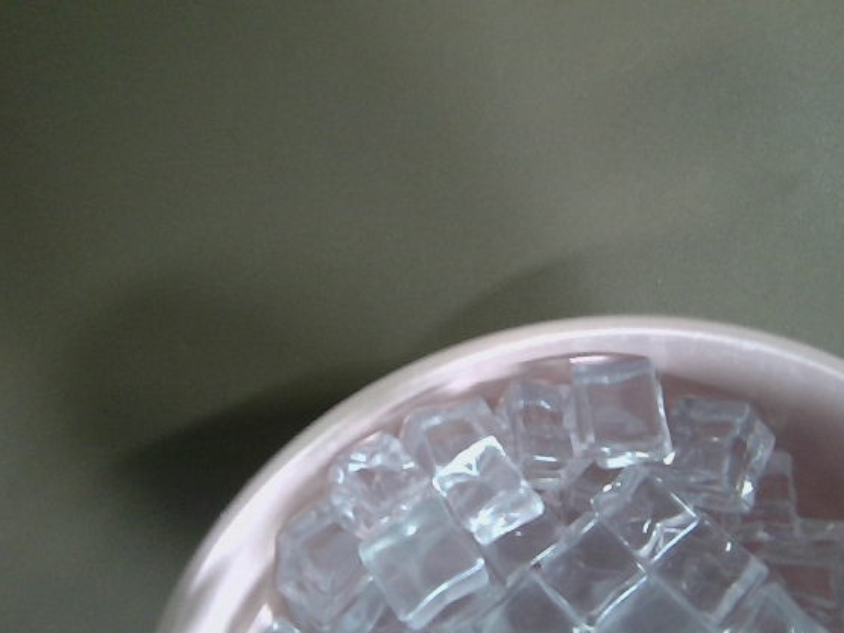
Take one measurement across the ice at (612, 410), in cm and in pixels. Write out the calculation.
Actual size ≈ 2.2 cm
Edges: (576, 415), (662, 404)
Apparent size = √((662 − 576)² + (415 − 404)²) = 87 px
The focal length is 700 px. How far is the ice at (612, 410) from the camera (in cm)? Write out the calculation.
Distance = focal length × actual size ÷ apparent size = 700 × 2.2 ÷ 87 = 17.7 cm
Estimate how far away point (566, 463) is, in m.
0.180
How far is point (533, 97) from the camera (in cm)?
22.7
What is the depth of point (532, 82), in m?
0.226
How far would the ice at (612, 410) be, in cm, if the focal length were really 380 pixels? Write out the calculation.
Distance = focal length × actual size ÷ apparent size = 380 × 2.2 ÷ 87 = 9.6 cm
